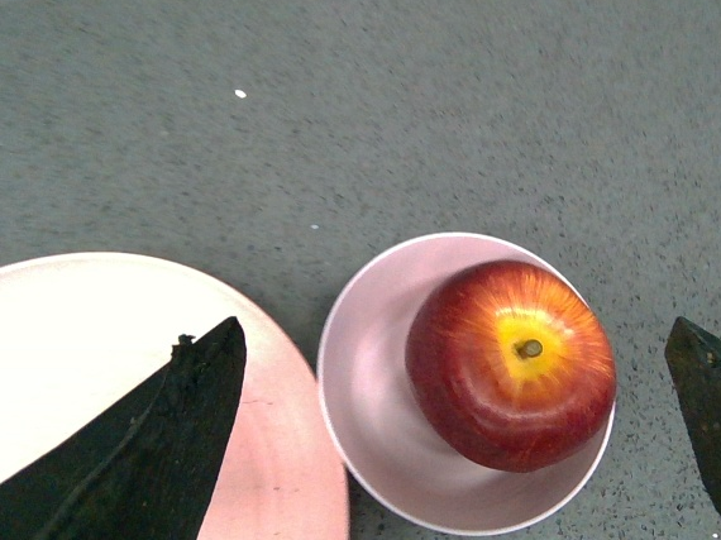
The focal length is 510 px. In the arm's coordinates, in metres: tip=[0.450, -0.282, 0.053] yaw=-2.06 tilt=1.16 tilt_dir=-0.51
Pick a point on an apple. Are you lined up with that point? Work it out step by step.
Apple: at (510, 363)
Spot straight below the gripper: (406, 476)
Gap right in the picture ≈ 0.032 m
Gap up in the picture ≈ 0.026 m
Picture right, in the arm's axes = (cos(yaw), sin(yaw)) = (cos(-2.06), sin(-2.06)) = (-0.470, -0.883)
Picture up, in the arm's axes = (-sin(yaw), cos(yaw)) = (0.883, -0.470)
Move = gap right * picture right + gap up * picture up = 0.032 * (-0.470, -0.883) + 0.026 * (0.883, -0.470) = (0.008, -0.040) m
Goal = tip + move = (0.450, -0.282) + (0.008, -0.040) = (0.458, -0.322) m
Distance to move = sqrt(0.008^2 + (-0.040)^2) = 0.041 m
Lined up (within 0.02 m)? 0.041 >= 0.02, so no
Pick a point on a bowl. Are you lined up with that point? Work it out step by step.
Bowl: at (386, 441)
Spot straight below the gripper: (406, 476)
Gap right in the picture ≈ -0.009 m
Gap up in the picture ≈ 0.015 m
Picture right, in the arm's axes = (cos(yaw), sin(yaw)) = (cos(-2.06), sin(-2.06)) = (-0.470, -0.883)
Picture up, in the arm's axes = (-sin(yaw), cos(yaw)) = (0.883, -0.470)
Move = gap right * picture right + gap up * picture up = -0.009 * (-0.470, -0.883) + 0.015 * (0.883, -0.470) = (0.017, 0.001) m
Goal = tip + move = (0.450, -0.282) + (0.017, 0.001) = (0.467, -0.281) m
Distance to move = sqrt(0.017^2 + 0.001^2) = 0.017 m
Lined up (within 0.02 m)? 0.017 < 0.02, so yes
